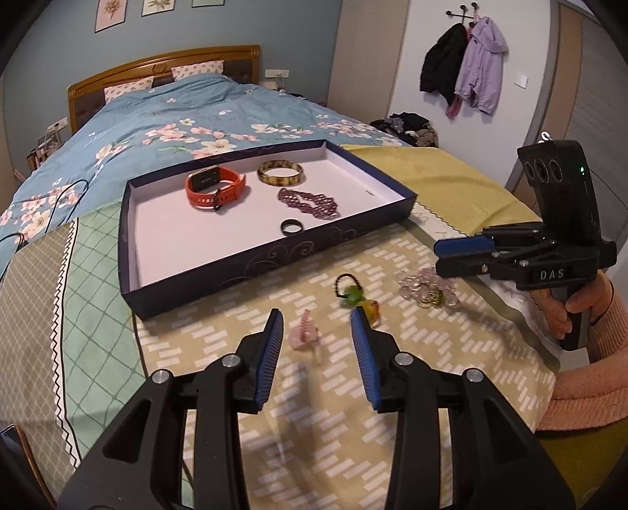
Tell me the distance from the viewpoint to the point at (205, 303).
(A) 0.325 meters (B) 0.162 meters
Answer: B
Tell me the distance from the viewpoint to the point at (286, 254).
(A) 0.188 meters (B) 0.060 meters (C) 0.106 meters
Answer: A
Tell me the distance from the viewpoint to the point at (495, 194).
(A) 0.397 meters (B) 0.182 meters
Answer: A
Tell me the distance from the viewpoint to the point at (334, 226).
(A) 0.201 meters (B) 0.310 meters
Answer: A
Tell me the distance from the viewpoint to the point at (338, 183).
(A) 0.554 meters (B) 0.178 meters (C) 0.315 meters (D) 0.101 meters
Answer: C
